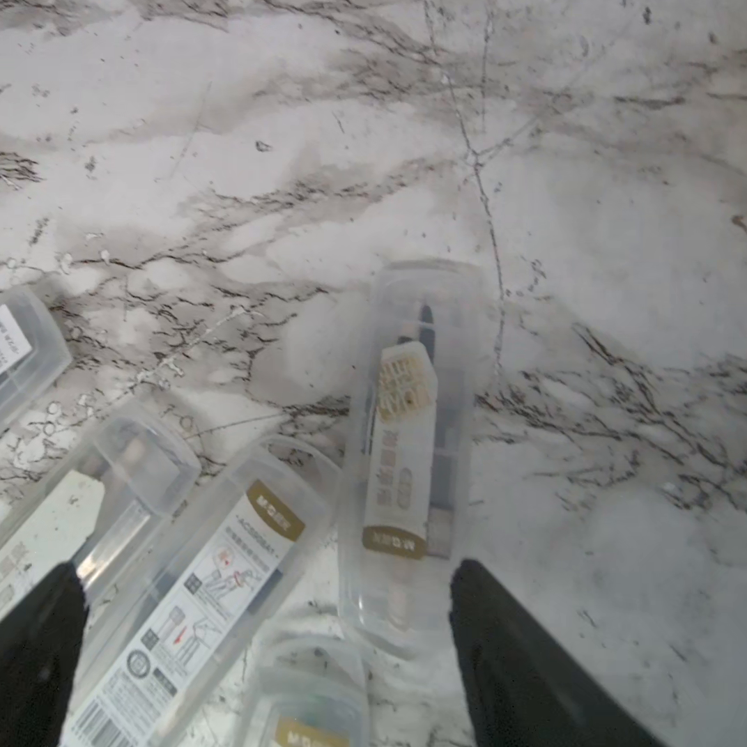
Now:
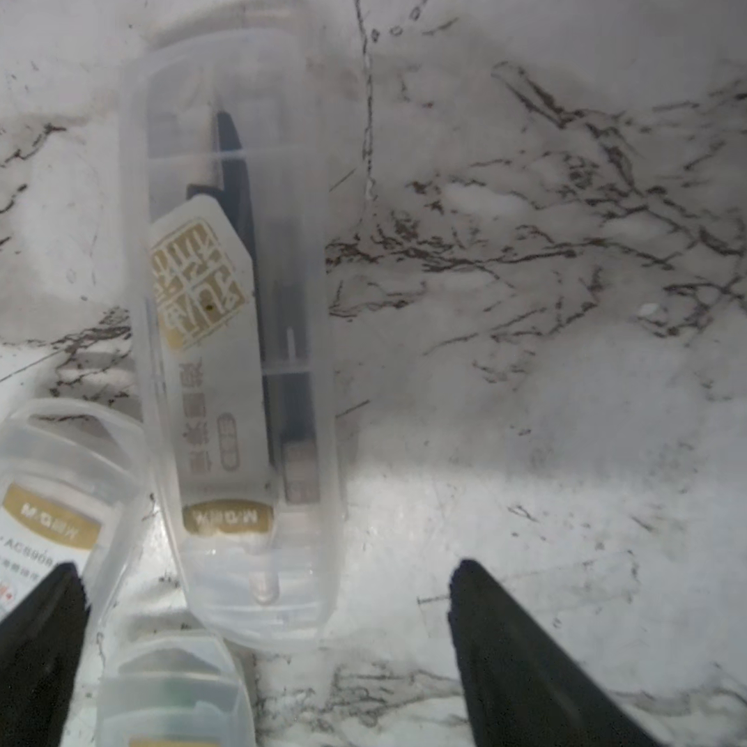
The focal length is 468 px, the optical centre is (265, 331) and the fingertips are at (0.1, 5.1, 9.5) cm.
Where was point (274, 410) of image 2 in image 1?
[434, 478]
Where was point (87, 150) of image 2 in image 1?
[337, 306]
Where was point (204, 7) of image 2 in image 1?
[418, 256]
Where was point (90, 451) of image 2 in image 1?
[302, 479]
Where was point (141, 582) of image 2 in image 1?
[295, 601]
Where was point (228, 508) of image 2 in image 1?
[395, 534]
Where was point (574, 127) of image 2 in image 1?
[618, 366]
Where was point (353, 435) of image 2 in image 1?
[470, 523]
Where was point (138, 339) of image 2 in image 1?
[355, 412]
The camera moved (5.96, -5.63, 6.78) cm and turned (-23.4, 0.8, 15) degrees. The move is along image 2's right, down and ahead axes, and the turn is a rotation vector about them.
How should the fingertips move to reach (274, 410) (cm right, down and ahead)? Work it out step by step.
In image 1: (434, 478)
Lens distortion: small
Without the rotation = (434, 478) rotated by (23.4, -0.8, -15) degrees = (429, 238)
Shift in y = 238 - 410 = -172 px
Pixels from centre = 238 - 331 = -93 px
Depth = (focal length * move down - pixels from centre * move ahead) / shift = (468 * (-5.63) - (-93) * 6.78) / (-172) = (-2634.84 - (-630.54)) / (-172) = -2004.3 / (-172) = 11.7 cm
Right of the camera: about 0.2 cm
Down from the camera: about 1.8 cm
From the fingertips = (right, down, depth) - fingertips = (0.2, 1.8, 11.7) - (0.1, 5.1, 9.5) = (0.1, -3.3, 2.2) cm
Would the fingertips close on that exact spot? no
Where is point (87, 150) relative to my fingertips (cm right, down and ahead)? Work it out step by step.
In image 1: (337, 306)
Lens distortion: small
Without the rotation = (337, 306) rotated by (23.4, -0.8, -15) degrees = (302, 80)
Shift in x = 302 - 87 = 215 px
Pixels from centre = 302 - 265 = 37 px
Depth = (focal length * move right - pixels from centre * move ahead) / shift = (468 * 5.96 - 37 * 6.78) / 215 = (2789.28 - 250.86) / 215 = 2538.42 / 215 = 11.8 cm
Right of the camera: about -4.5 cm
Down from the camera: about -4.3 cm
From the fingertips = (right, down, depth) - fingertips = (-4.5, -4.3, 11.8) - (0.1, 5.1, 9.5) = (-4.6, -9.4, 2.3) cm
Would the fingertips close on that exact spot? no
